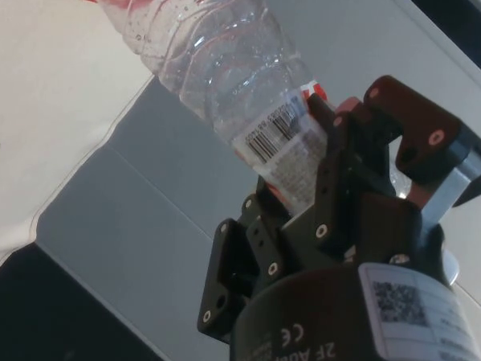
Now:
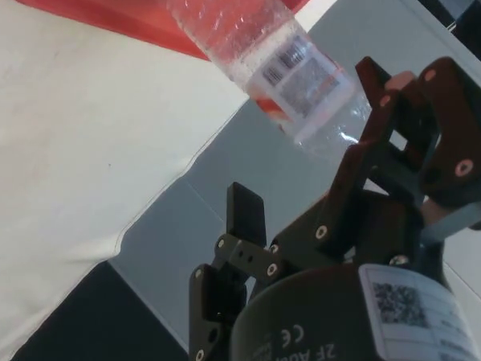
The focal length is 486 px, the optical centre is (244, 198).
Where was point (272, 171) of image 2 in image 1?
[206, 132]
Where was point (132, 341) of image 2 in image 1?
[68, 324]
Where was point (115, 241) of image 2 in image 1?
[28, 226]
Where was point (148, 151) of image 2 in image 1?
[50, 122]
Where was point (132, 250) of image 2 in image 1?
[60, 227]
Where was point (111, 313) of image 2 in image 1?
[41, 297]
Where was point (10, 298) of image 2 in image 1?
out of view
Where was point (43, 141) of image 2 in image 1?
out of view
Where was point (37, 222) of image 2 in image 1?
out of view
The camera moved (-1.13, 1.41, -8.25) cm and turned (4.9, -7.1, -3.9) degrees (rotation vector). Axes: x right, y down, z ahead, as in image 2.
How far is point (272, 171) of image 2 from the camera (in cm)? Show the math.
In image 1: (206, 132)
Lens distortion: small
Corrected for the turn = (206, 132) rotated by (-4.9, 7.1, 3.9) degrees = (269, 174)
Parallax in x = 269 - 272 = -3 px, too small to triangulate
Depth by eye ~ 142.5 cm
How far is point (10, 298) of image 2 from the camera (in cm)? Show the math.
In image 1: out of view, so can't triangulate
Depth by eye ~ 71.0 cm
